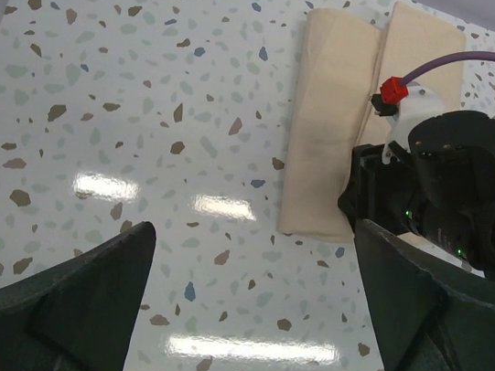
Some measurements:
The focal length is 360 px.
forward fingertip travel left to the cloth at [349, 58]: 35.3 centimeters
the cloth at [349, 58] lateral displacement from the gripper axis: 11.2 centimeters right
